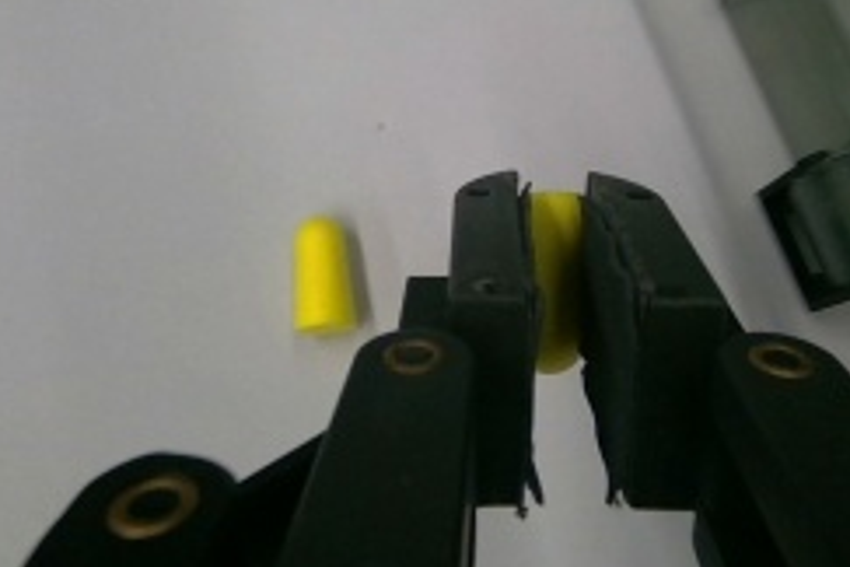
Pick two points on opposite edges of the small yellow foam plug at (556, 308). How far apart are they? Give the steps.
Physical size ≈ 2.2 cm
Edges: (556, 194), (556, 372)
Size in the image = 372 - 194 = 178 px
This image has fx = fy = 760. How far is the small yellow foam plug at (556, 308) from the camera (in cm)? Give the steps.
Distance = focal length × physical size / size in the image = 760 × 2.2 / 178 = 9.4 cm
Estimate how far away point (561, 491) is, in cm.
15.1
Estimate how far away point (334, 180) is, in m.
0.17
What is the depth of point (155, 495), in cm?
5.5
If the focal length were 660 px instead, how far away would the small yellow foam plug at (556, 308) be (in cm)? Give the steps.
Distance = focal length × physical size / size in the image = 660 × 2.2 / 178 = 8.2 cm
